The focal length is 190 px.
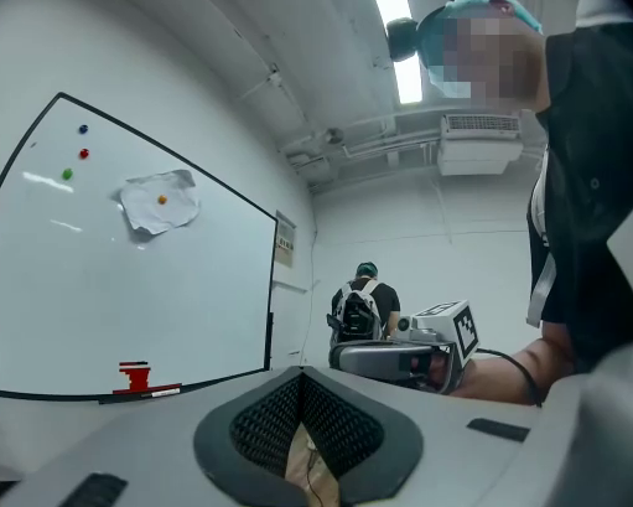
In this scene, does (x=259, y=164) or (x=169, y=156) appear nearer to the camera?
(x=169, y=156)

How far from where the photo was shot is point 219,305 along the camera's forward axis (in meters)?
0.72

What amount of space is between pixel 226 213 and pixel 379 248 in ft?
6.62

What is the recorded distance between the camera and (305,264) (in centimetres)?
246.2

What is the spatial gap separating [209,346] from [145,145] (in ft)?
2.72

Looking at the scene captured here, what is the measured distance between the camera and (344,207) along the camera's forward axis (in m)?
2.78

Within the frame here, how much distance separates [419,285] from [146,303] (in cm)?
241.9

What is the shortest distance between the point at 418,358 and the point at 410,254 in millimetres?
2337

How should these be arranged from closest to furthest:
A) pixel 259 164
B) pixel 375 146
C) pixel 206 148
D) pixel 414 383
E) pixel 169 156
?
1. pixel 414 383
2. pixel 169 156
3. pixel 206 148
4. pixel 259 164
5. pixel 375 146

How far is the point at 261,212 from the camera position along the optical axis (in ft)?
3.45

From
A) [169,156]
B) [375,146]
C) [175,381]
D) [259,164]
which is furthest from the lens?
[375,146]

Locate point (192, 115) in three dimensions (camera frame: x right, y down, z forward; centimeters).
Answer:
(-91.4, -109.2, 111.1)

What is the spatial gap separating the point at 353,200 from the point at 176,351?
107.80 inches

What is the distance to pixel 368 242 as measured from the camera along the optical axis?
8.131 feet

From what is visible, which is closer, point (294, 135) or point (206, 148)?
point (206, 148)

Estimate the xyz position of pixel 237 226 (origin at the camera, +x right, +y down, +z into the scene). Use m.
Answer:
(-0.386, -0.140, 0.871)

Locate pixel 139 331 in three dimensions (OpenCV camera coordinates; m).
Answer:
(-0.560, 0.236, 0.413)

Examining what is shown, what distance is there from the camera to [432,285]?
6.634 feet

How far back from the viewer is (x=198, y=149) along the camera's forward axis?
3.858 ft

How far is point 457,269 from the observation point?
6.451 feet

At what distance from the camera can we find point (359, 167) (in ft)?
8.64

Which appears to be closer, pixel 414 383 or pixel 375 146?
pixel 414 383

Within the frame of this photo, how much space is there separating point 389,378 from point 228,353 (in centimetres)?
81.3
